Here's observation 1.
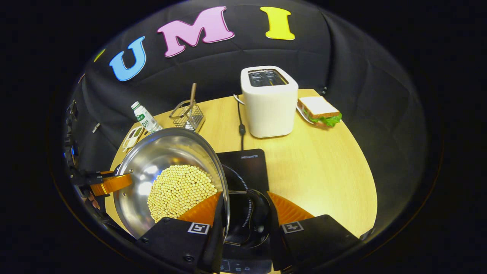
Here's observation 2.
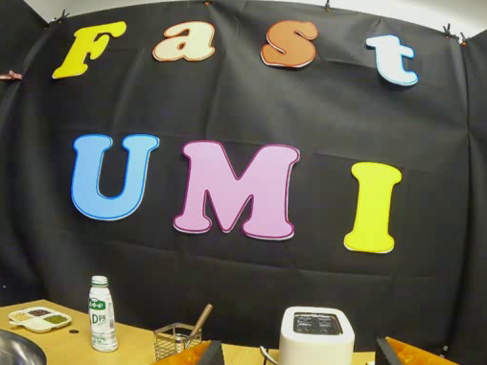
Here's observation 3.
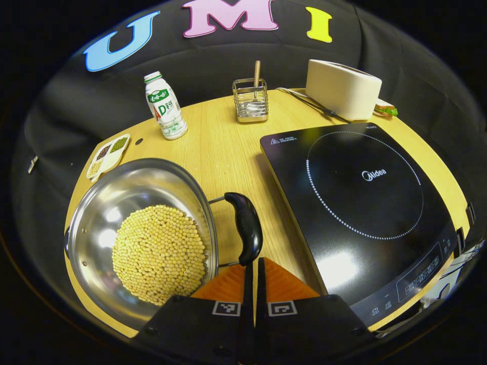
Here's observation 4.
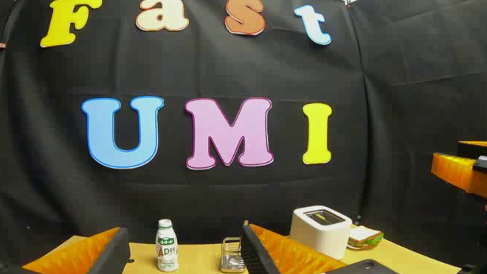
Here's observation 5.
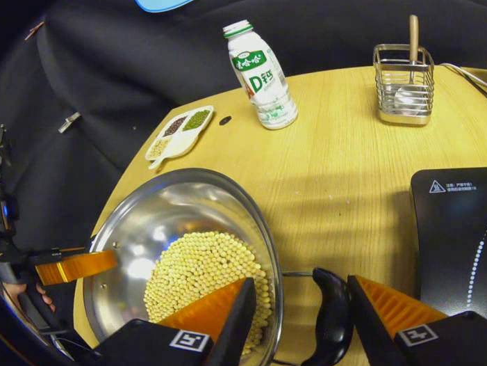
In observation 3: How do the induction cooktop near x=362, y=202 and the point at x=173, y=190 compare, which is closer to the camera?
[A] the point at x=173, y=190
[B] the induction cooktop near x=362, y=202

[B] the induction cooktop near x=362, y=202

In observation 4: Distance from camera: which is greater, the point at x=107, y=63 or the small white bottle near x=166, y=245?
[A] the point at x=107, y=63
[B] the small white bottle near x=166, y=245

[A] the point at x=107, y=63

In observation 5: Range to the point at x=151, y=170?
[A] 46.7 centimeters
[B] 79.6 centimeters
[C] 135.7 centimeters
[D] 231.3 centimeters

[A] 46.7 centimeters

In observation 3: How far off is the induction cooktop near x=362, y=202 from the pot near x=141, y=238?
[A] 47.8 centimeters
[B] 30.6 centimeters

[B] 30.6 centimeters

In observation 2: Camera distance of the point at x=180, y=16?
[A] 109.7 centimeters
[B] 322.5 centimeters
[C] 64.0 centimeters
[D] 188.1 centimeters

[A] 109.7 centimeters

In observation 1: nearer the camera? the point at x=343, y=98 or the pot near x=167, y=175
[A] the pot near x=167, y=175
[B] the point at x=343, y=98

[A] the pot near x=167, y=175

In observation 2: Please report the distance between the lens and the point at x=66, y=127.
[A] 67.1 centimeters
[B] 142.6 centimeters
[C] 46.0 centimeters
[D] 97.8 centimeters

[D] 97.8 centimeters

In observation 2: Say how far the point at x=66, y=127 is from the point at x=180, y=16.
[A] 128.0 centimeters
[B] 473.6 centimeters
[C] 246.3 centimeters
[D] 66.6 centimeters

[D] 66.6 centimeters

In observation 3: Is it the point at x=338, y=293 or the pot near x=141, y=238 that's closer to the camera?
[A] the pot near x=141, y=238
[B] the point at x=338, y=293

[B] the point at x=338, y=293

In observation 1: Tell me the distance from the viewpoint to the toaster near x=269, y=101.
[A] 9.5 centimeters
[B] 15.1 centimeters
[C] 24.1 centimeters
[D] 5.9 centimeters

[C] 24.1 centimeters

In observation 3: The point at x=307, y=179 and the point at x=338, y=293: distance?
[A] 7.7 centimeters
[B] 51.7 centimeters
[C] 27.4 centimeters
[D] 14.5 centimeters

[D] 14.5 centimeters

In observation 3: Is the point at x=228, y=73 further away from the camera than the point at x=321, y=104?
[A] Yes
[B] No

[A] Yes

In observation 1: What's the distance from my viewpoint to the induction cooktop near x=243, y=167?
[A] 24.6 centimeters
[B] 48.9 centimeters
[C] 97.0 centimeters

[A] 24.6 centimeters

